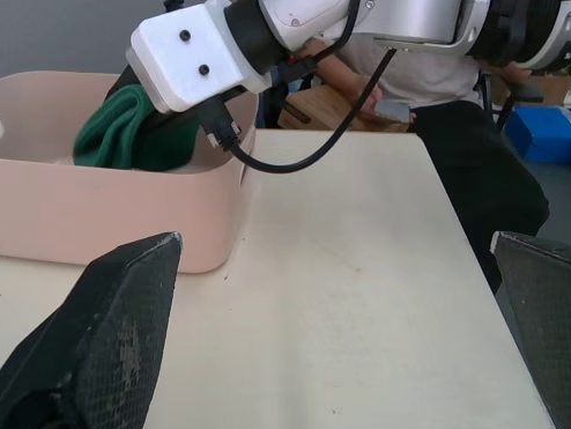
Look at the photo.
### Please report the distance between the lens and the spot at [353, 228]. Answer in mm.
That's 438 millimetres.

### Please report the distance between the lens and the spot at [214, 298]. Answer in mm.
That's 362 millimetres.

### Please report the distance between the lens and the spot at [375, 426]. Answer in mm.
That's 283 millimetres.

